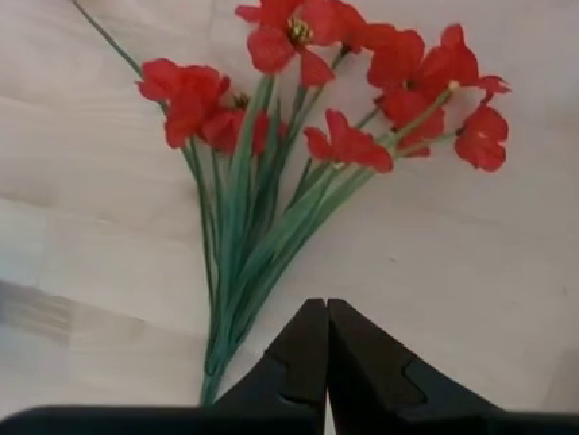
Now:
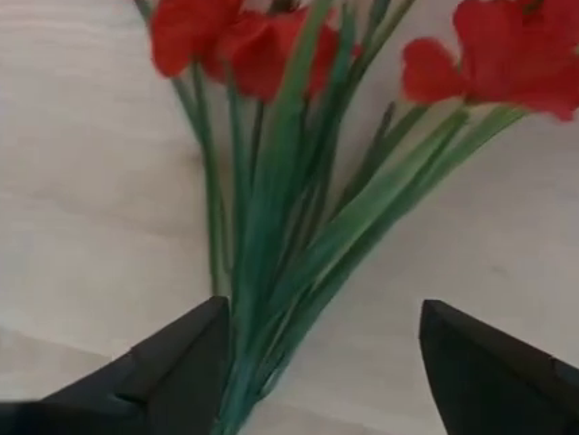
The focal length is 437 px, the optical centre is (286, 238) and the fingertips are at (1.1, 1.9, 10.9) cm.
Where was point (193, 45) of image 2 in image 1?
[189, 129]
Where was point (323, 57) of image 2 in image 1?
[259, 137]
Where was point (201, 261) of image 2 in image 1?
[200, 257]
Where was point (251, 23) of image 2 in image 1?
[221, 118]
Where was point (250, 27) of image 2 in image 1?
[220, 120]
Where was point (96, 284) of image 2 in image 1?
[136, 272]
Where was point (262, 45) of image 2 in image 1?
[228, 129]
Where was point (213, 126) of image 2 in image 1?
[204, 173]
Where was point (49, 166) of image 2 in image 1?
[107, 199]
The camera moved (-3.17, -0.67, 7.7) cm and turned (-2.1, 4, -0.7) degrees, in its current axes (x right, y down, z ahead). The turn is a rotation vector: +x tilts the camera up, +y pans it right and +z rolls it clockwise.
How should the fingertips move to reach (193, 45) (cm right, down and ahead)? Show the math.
Match in image 1: (189, 129)
Lens distortion: small
Without the rotation = (189, 129) rotated by (2.1, -4, 0.7) degrees = (157, 108)
Disparity in y = 108 - 45 = 63 px
Pixels from centre = 108 - 238 = -130 px
Depth = (focal length * move down - pixels from centre * move ahead) / disparity = (437 * (-0.67) - (-130) * 7.7) / 63 = (-292.79 - (-1001)) / 63 = 708.21 / 63 = 11.2 cm
Right of the camera = (x - centre x) * depth / focal length = (193 - 286) * 11.2 / 437 = -2.4 cm
Down from the camera = (y - centre y) * depth / focal length = (45 - 238) * 11.2 / 437 = -4.9 cm
From the fingertips = (right, down, depth) - fingertips = (-2.4, -4.9, 11.2) - (1.1, 1.9, 10.9) = (-3.5, -6.8, 0.3) cm
Would closing now pinch that exact spot? no
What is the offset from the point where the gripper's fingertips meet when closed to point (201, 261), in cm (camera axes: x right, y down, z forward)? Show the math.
Match in image 1: (200, 257)
Lens distortion: small
Without the rotation = (200, 257) rotated by (2.1, -4, 0.7) degrees = (168, 240)
Disparity in x = 168 - 201 = -33 px
Pixels from centre = 168 - 286 = -118 px
Depth = (focal length * move right - pixels from centre * move ahead) / disparity = (437 * (-3.17) - (-118) * 7.7) / (-33) = (-1385.29 - (-908.6)) / (-33) = -476.69 / (-33) = 14.4 cm
Right of the camera = (x - centre x) * depth / focal length = (201 - 286) * 14.4 / 437 = -2.8 cm
Down from the camera = (y - centre y) * depth / focal length = (261 - 238) * 14.4 / 437 = 0.8 cm
From the fingertips = (right, down, depth) - fingertips = (-2.8, 0.8, 14.4) - (1.1, 1.9, 10.9) = (-3.9, -1.1, 3.5) cm
Would closing now pinch that exact spot? no
